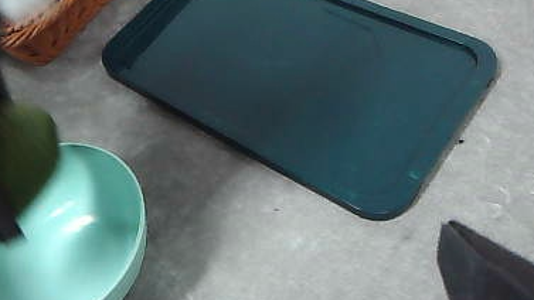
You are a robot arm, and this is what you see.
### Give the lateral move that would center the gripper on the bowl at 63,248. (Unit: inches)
3.6 in to the left

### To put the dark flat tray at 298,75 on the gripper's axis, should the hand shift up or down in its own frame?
down

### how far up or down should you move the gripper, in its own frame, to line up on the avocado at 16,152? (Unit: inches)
2.6 in down

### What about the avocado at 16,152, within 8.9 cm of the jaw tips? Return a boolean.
false

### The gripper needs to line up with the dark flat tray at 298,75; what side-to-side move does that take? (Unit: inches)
2.7 in to the right

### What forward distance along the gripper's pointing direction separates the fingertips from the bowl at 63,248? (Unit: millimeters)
244 mm

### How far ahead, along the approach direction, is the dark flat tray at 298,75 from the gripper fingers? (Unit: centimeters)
33.8 cm

